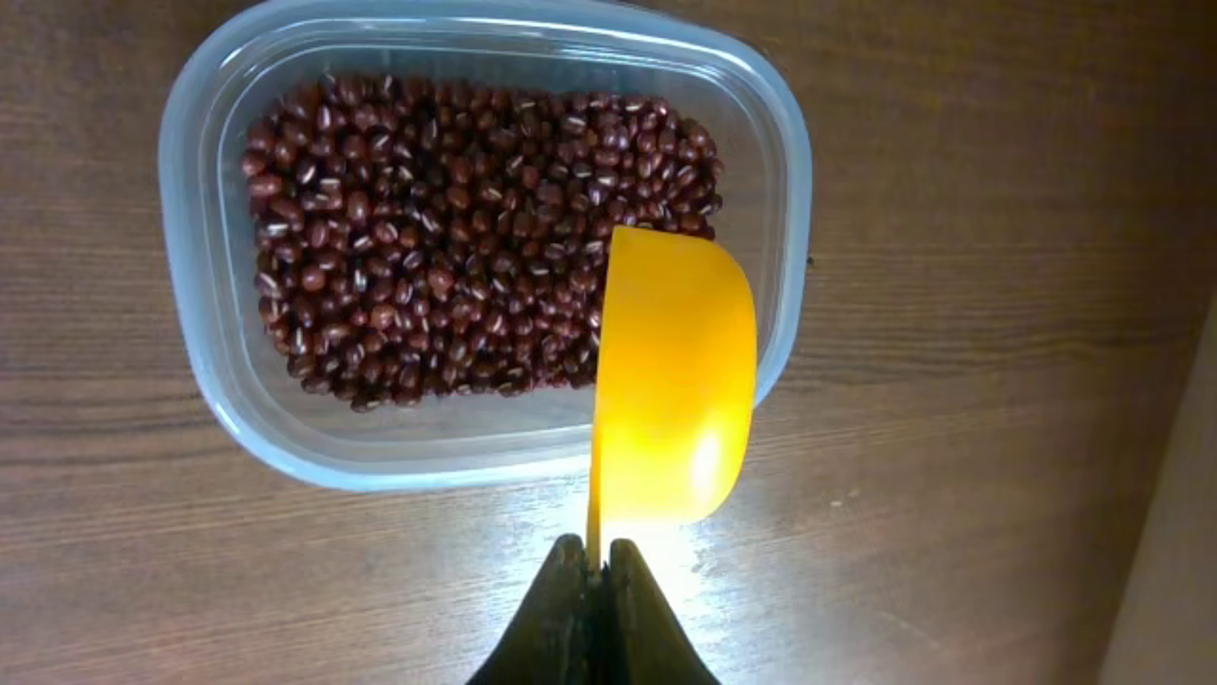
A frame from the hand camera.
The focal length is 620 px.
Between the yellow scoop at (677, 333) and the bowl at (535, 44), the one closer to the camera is the yellow scoop.
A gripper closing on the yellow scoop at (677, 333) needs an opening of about 27 mm.
